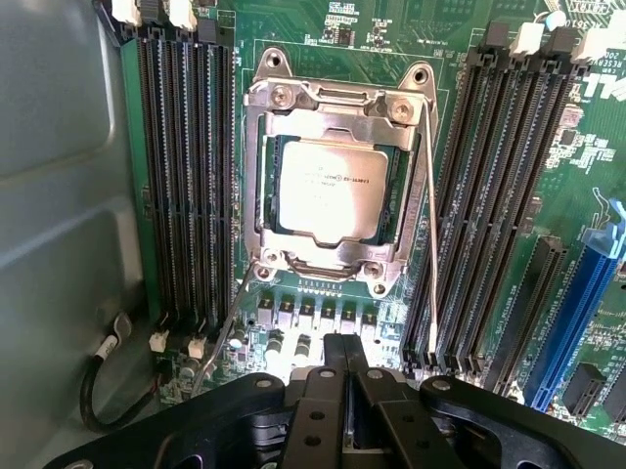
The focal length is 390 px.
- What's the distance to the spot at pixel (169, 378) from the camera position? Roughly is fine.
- Roughly 23 cm.
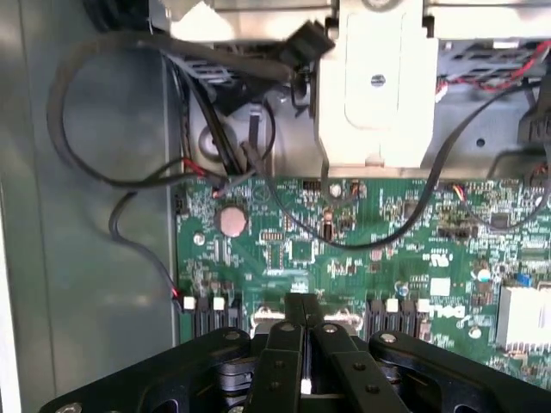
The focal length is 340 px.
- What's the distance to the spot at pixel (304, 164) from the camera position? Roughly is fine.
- Roughly 25 cm.
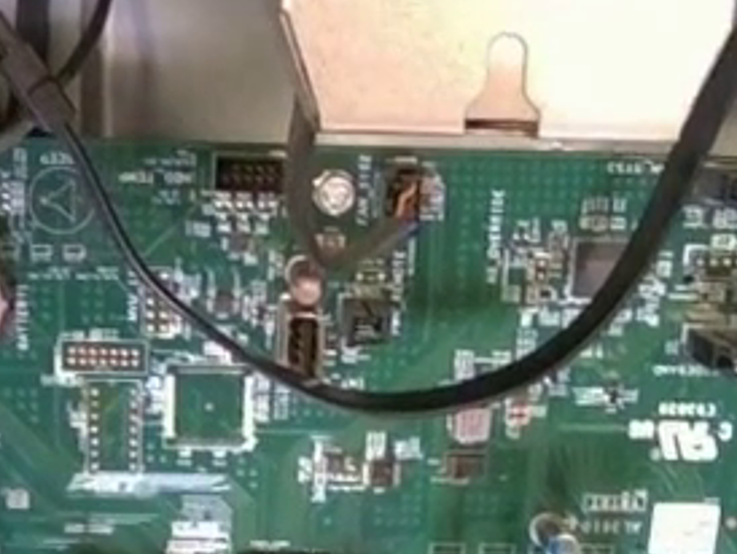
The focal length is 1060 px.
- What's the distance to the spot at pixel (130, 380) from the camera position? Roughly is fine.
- Roughly 20 cm.
